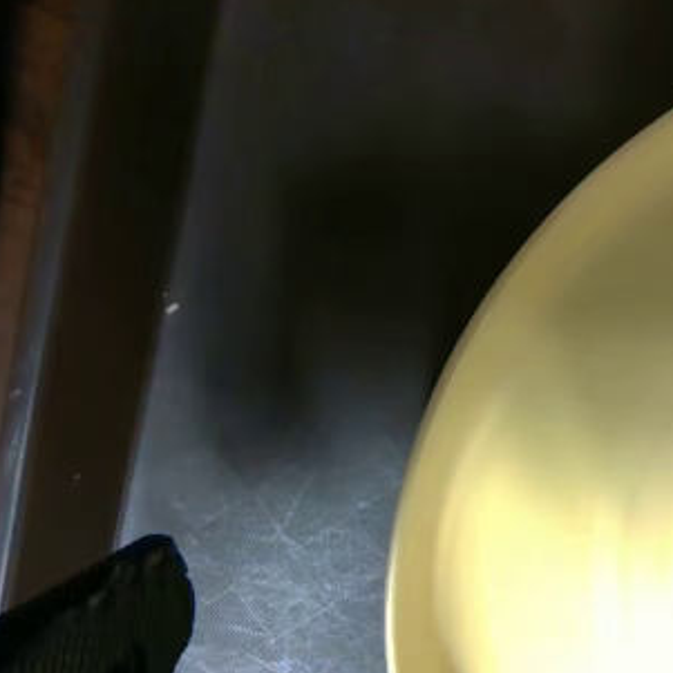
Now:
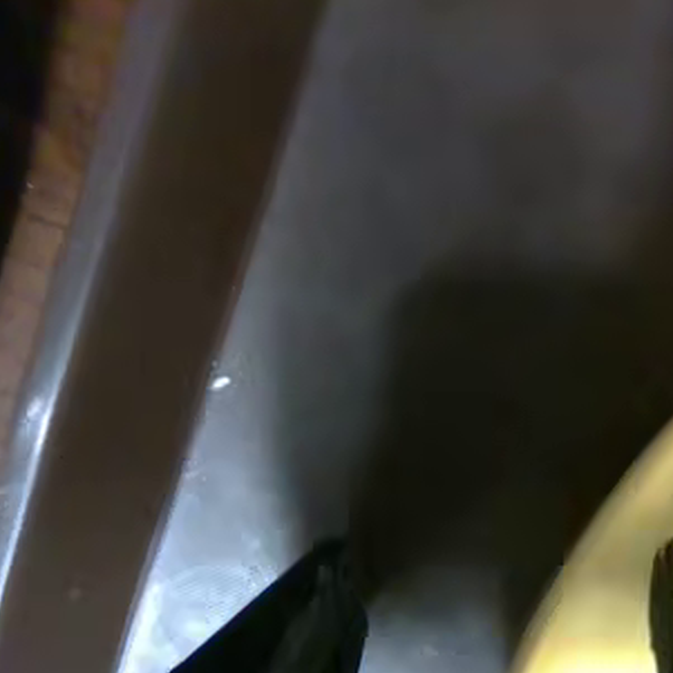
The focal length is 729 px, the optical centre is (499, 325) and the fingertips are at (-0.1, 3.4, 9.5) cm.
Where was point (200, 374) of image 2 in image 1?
[156, 305]
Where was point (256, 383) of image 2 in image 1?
[198, 308]
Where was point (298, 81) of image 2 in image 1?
[206, 73]
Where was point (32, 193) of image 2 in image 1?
[9, 182]
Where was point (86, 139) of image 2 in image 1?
[46, 136]
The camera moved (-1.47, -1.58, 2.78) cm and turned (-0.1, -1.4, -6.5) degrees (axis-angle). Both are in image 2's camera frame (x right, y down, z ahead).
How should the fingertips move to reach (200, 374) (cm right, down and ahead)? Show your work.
Match in image 1: (156, 305)
Lens distortion: small
Without the rotation = (156, 305) rotated by (0.1, 1.4, 6.5) degrees = (182, 267)
Parallax in y = 267 − 374 = -107 px
Pixels from centre = 267 − 325 = -58 px
Depth = (focal length × move down − pixels from centre × move ahead) ÷ parallax = (729 × (-1.58) − (-58) × 2.78) ÷ (-107) = (-1151.82 − (-161.24)) ÷ (-107) = -990.58 ÷ (-107) = 9.3 cm
Right of the camera = (x − centre x) × depth ÷ focal length = (200 − 499) × 9.3 ÷ 729 = -3.8 cm
Down from the camera = (y − centre y) × depth ÷ focal length = (374 − 325) × 9.3 ÷ 729 = 0.6 cm
Offset = (right, down, depth) − fingertips = (-3.8, 0.6, 9.3) − (-0.1, 3.4, 9.5) = (-3.7, -2.8, -0.2) cm
Would closing now pinch that exact spot? no
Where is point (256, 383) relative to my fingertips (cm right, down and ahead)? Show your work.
Match in image 1: (198, 308)
Lens distortion: small
Without the rotation = (198, 308) rotated by (0.1, 1.4, 6.5) degrees = (222, 274)
Parallax in y = 274 − 383 = -109 px
Pixels from centre = 274 − 325 = -51 px
Depth = (focal length × move down − pixels from centre × move ahead) ÷ parallax = (729 × (-1.58) − (-51) × 2.78) ÷ (-109) = (-1151.82 − (-141.78)) ÷ (-109) = -1010.04 ÷ (-109) = 9.3 cm
Right of the camera = (x − centre x) × depth ÷ focal length = (256 − 499) × 9.3 ÷ 729 = -3.1 cm
Down from the camera = (y − centre y) × depth ÷ focal length = (383 − 325) × 9.3 ÷ 729 = 0.7 cm
Offset = (right, down, depth) − fingertips = (-3.1, 0.7, 9.3) − (-0.1, 3.4, 9.5) = (-3.0, -2.7, -0.2) cm
Would closing now pinch that exact spot? no
